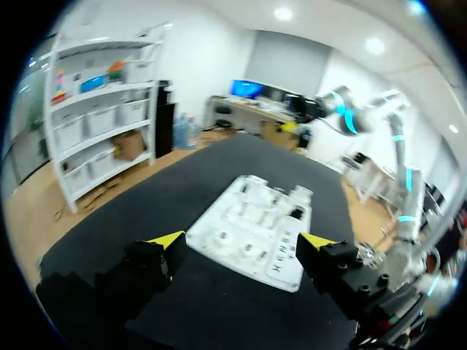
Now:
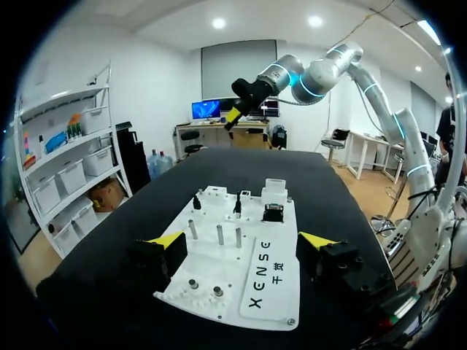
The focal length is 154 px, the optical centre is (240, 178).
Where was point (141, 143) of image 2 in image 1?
[175, 104]
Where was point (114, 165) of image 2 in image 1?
[144, 118]
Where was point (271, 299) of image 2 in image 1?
[286, 268]
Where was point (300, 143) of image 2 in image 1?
[320, 149]
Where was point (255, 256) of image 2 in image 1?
[280, 238]
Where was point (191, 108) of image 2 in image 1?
[230, 83]
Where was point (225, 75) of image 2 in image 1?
[273, 63]
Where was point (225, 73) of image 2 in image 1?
[273, 61]
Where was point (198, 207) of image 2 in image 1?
[243, 191]
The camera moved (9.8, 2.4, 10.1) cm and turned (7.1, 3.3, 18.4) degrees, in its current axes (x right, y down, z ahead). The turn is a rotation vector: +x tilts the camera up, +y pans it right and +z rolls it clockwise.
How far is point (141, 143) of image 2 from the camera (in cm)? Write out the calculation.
In image 1: (175, 104)
Lens distortion: too large to triangulate
Depth by eye ≈ 154.4 cm
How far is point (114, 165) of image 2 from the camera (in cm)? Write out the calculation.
In image 1: (144, 118)
Lens distortion: too large to triangulate
Depth by eye ≈ 118.9 cm
